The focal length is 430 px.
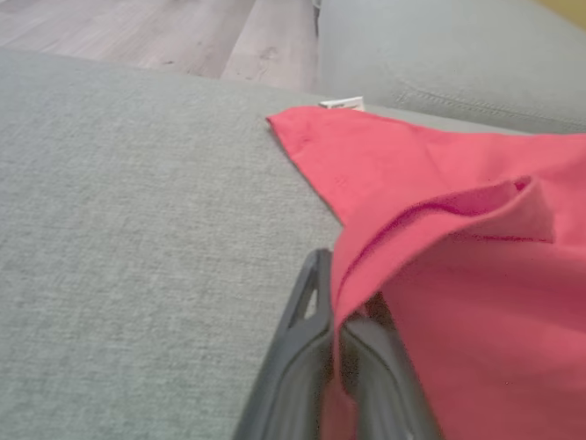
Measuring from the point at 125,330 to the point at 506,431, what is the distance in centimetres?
11.7

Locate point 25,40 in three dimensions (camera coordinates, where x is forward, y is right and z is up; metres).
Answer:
(1.189, -0.701, 0.474)

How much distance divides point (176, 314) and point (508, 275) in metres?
0.107

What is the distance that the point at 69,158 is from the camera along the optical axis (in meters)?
0.208

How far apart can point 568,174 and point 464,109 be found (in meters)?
0.265

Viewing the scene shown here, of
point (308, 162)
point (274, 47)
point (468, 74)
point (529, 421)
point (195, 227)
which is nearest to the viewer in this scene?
point (529, 421)

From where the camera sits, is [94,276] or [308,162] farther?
[308,162]

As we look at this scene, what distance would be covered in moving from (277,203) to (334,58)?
65.2 cm

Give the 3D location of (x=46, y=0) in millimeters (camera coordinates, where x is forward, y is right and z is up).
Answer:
(1458, -798, 712)

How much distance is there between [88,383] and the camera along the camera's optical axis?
126mm

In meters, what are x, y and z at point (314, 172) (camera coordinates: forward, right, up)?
(0.218, 0.011, 0.024)

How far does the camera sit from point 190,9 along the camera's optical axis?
1.635m

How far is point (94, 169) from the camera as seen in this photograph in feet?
0.667

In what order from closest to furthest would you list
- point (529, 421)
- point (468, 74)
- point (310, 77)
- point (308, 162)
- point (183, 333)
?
point (529, 421) → point (183, 333) → point (308, 162) → point (468, 74) → point (310, 77)

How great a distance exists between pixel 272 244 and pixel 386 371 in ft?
0.366

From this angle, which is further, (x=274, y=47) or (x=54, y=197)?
(x=274, y=47)

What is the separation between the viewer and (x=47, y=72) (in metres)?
0.291

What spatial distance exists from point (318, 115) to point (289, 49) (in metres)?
1.327

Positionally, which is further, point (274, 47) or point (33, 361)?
point (274, 47)

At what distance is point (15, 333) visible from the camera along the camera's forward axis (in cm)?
13.6

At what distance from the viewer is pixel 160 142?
229 mm

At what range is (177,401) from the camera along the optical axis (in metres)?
0.125

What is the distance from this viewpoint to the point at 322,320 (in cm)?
8.1
